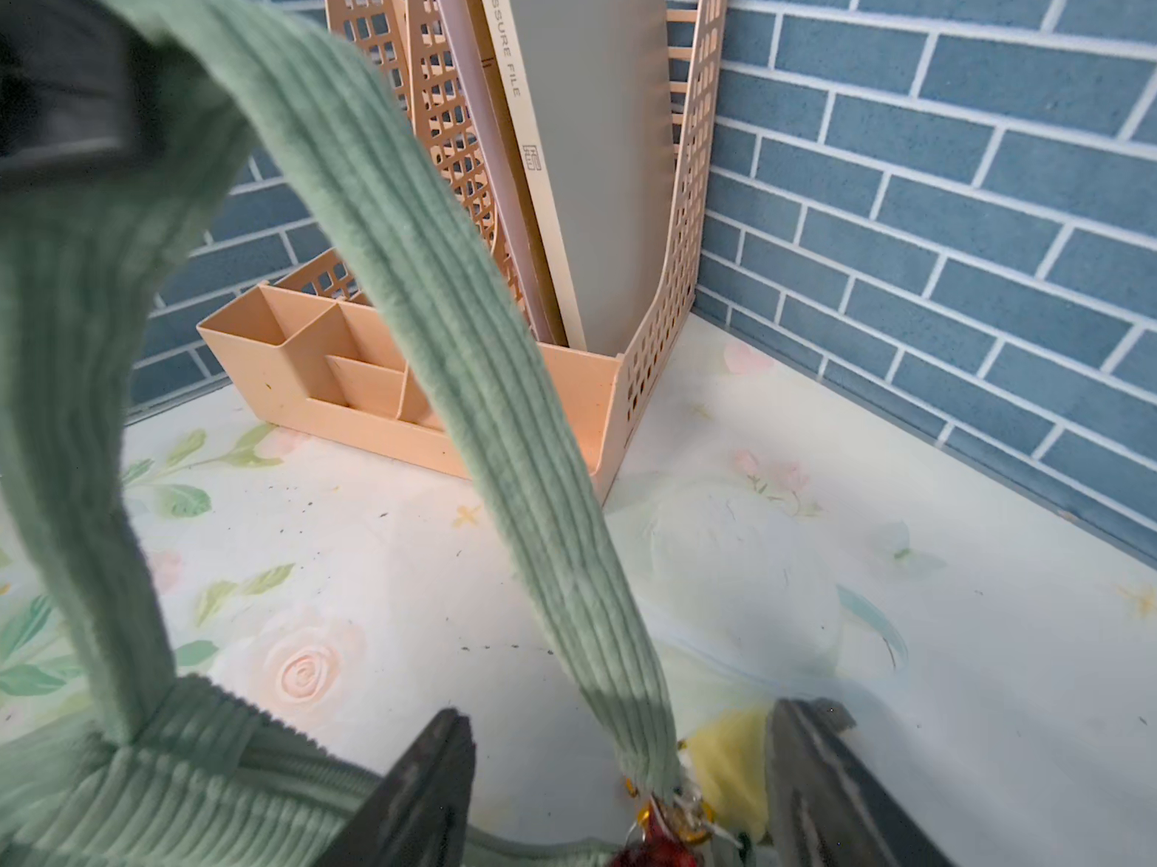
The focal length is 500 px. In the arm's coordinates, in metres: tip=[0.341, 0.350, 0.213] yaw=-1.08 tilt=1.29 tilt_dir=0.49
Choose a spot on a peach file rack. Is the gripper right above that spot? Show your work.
Peach file rack: pixel (304, 348)
Spot straight below the gripper: (612, 724)
Offset right in the image ≈ -0.236 m
Offset up in the image ≈ 0.290 m
Image right, in the arm's axes = (cos(yaw), sin(yaw)) = (cos(-1.08), sin(-1.08)) = (0.471, -0.882)
Image up, in the arm's axes = (-sin(yaw), cos(yaw)) = (0.882, 0.471)
Move = offset right × image right + offset up × image up = -0.236 × (0.471, -0.882) + 0.290 × (0.882, 0.471) = (0.145, 0.345) m
Goal = tip + move = (0.341, 0.350) + (0.145, 0.345) = (0.486, 0.695) m
Length of the move = √(0.145² + 0.345²) = 0.374 m
Lined up (within 0.02 m)? 0.374 ≥ 0.02, so no
